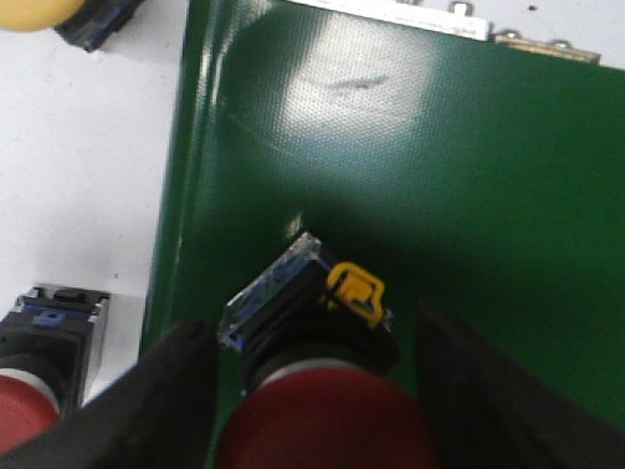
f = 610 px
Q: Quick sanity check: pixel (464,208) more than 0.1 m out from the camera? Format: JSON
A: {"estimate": true}
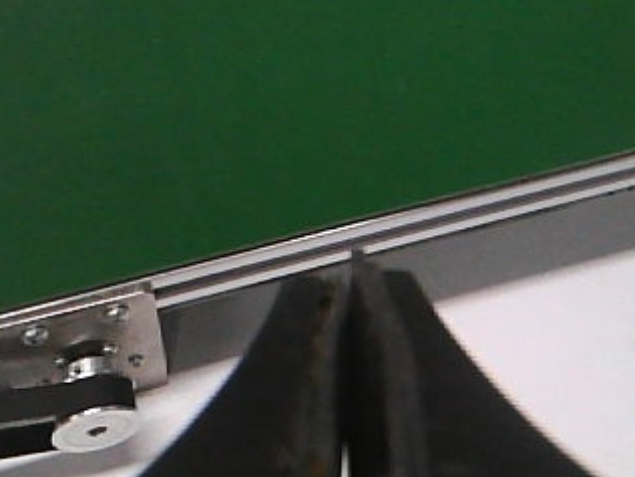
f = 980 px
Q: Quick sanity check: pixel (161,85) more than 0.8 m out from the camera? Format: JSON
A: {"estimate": false}
